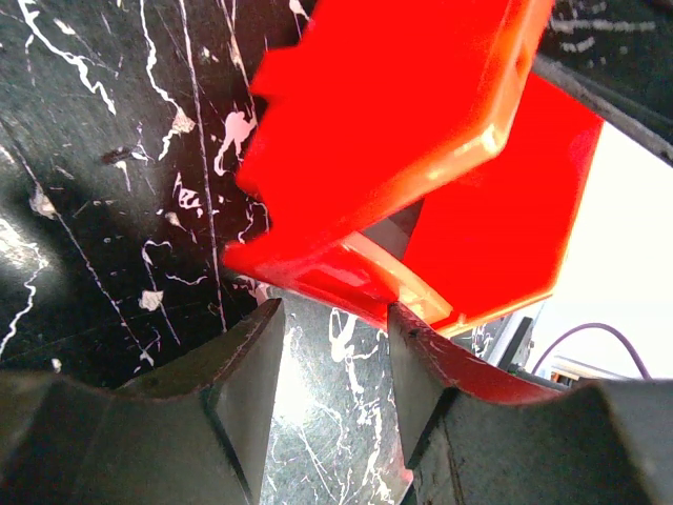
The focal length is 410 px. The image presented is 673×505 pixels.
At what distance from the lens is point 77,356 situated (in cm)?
10.1

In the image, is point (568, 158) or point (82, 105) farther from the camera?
point (568, 158)

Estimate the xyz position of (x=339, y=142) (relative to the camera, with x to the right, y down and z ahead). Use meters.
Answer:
(0.000, -0.027, 0.098)

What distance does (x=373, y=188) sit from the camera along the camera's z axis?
88 millimetres

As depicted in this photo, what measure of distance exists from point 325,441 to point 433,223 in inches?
4.70

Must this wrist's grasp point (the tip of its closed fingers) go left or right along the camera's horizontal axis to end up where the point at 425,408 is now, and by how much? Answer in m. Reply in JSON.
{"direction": "right", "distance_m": 0.021}

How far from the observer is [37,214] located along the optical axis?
8.8 centimetres

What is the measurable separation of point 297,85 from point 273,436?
135 millimetres

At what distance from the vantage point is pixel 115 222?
102 mm

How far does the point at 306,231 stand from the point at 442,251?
10.8 centimetres

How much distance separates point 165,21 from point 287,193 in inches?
2.06

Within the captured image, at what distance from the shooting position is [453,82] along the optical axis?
0.084m

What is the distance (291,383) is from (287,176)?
0.099m

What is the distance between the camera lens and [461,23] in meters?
0.088

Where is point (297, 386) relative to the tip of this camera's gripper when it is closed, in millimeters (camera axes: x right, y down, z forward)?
(-16, 36, 25)

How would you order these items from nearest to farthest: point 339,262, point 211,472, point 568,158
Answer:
1. point 211,472
2. point 339,262
3. point 568,158

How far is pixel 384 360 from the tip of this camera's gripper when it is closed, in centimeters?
9.7

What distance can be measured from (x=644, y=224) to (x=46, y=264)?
67.1cm

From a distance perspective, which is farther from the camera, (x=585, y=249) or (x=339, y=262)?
(x=585, y=249)

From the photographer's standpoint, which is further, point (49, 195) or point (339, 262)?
point (339, 262)

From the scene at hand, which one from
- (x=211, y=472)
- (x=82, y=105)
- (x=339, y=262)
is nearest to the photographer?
(x=211, y=472)

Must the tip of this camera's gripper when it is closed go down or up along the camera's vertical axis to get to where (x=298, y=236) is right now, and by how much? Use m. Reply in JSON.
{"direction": "up", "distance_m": 0.024}

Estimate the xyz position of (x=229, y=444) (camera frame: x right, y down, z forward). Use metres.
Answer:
(-0.022, 0.037, 0.081)

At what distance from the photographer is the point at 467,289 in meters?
0.178

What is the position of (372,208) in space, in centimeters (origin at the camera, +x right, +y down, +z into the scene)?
(0.8, -1.0, 9.0)

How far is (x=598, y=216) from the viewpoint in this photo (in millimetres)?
584

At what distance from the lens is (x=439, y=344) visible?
0.328 feet
